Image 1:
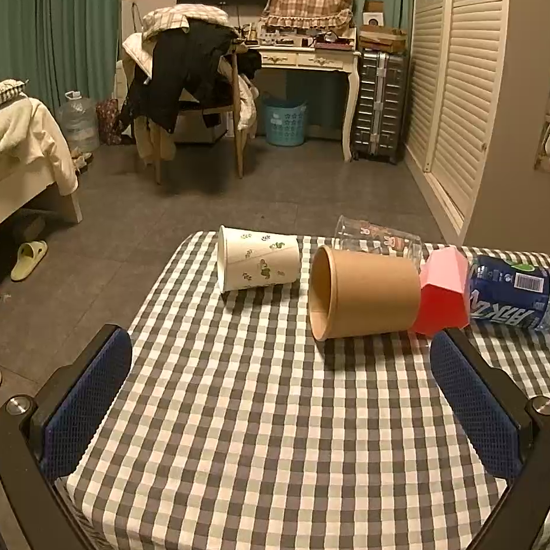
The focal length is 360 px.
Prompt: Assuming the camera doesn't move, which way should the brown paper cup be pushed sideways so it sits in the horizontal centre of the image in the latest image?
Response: left

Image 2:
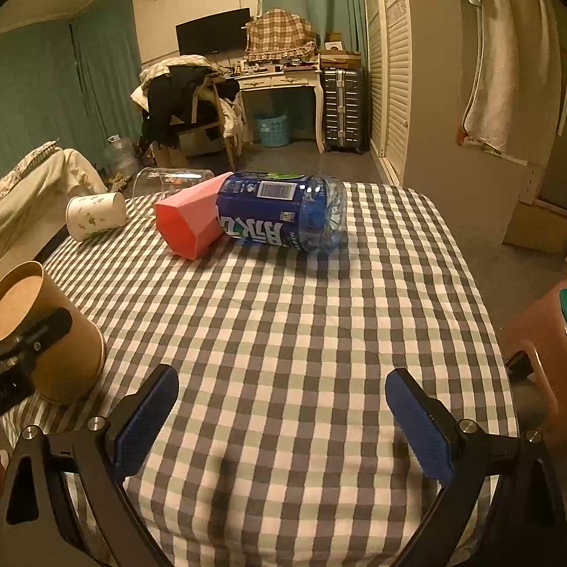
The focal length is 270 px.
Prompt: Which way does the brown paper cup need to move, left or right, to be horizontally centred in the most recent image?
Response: right

